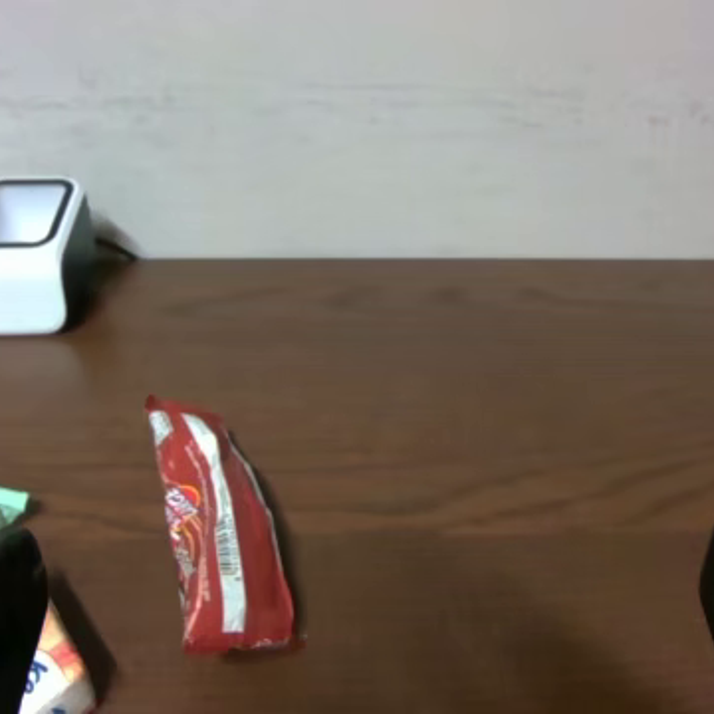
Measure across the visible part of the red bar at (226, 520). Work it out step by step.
Actual size ≈ 4.7 cm
Opposite edges: (168, 530), (272, 513)
Apparent size = √((272 − 168)² + (530 − 513)²) = 105 px
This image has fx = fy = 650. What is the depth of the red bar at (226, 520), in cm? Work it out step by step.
Depth = focal length × actual size / apparent size = 650 × 4.7 / 105 = 29.1 cm
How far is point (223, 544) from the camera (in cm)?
27.1
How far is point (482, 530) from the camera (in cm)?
31.0
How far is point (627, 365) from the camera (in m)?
0.44
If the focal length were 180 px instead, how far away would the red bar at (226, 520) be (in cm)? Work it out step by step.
Depth = focal length × actual size / apparent size = 180 × 4.7 / 105 = 8.1 cm
